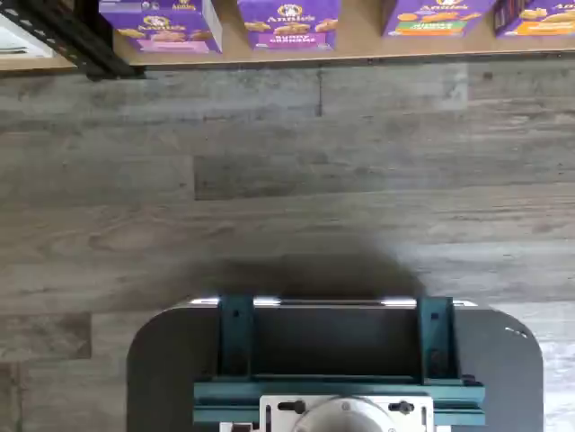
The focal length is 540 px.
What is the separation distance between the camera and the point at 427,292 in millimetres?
979

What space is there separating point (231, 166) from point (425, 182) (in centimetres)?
35.4

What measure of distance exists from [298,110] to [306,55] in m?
0.104

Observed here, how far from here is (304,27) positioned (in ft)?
2.661

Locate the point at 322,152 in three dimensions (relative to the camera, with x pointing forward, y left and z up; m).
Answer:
(0.986, -0.050, 0.133)

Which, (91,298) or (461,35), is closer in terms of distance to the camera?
(461,35)

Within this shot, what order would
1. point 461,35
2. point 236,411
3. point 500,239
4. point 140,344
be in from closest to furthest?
point 236,411 → point 140,344 → point 461,35 → point 500,239

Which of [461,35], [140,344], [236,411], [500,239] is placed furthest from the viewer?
[500,239]

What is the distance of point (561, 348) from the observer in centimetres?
97.2

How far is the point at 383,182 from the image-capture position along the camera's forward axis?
3.224 ft

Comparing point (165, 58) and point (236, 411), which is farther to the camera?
point (165, 58)

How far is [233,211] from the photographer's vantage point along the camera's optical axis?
989 mm

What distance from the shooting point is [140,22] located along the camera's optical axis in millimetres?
760

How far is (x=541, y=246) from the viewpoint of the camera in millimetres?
975

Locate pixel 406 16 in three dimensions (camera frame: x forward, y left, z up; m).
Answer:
(0.815, -0.166, 0.312)

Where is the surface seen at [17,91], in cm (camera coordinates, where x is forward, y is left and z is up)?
(100.4, 51.1, 24.7)

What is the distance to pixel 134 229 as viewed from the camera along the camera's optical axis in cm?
99.4

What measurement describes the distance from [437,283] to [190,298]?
44.9 centimetres

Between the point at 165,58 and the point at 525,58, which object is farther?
the point at 525,58

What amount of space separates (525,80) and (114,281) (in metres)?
0.828

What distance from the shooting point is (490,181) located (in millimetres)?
979

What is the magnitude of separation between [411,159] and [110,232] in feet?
1.854

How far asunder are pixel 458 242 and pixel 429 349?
37.6 cm
